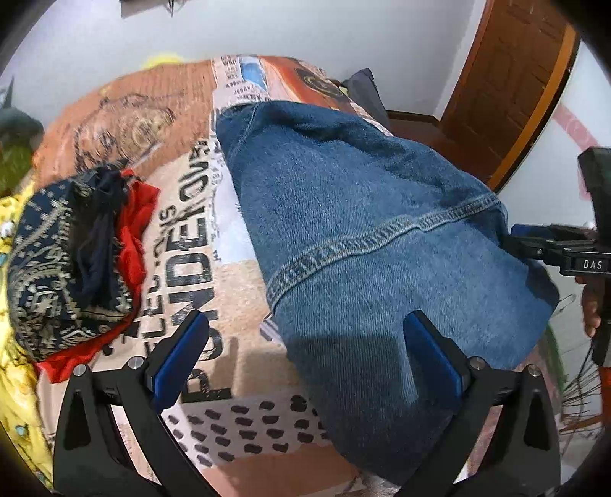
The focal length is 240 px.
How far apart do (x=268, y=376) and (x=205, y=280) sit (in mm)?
90

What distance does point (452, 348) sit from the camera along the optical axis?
7.0cm

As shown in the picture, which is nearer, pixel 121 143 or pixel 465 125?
pixel 121 143

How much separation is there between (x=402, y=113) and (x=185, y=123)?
1.828 meters

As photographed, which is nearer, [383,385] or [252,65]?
[383,385]

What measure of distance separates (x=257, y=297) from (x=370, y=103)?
4.581 feet

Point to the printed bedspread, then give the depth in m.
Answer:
(191, 237), 0.190 m

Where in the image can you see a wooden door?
(516, 77)

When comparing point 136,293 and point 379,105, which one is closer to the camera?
point 136,293

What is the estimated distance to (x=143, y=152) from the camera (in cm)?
30.8

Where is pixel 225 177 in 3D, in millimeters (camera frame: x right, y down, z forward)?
(-86, -74, 230)

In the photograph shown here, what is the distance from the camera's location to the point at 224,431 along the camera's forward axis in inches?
4.66

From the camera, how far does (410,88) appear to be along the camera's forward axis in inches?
54.24

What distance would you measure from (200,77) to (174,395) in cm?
58.2

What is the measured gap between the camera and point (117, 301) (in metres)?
0.146

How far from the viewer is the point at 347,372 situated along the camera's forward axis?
0.104 metres

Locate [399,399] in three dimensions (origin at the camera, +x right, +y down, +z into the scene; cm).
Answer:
(4.6, 7.5, 9.0)

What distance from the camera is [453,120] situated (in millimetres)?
1482

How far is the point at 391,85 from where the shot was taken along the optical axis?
1.327m
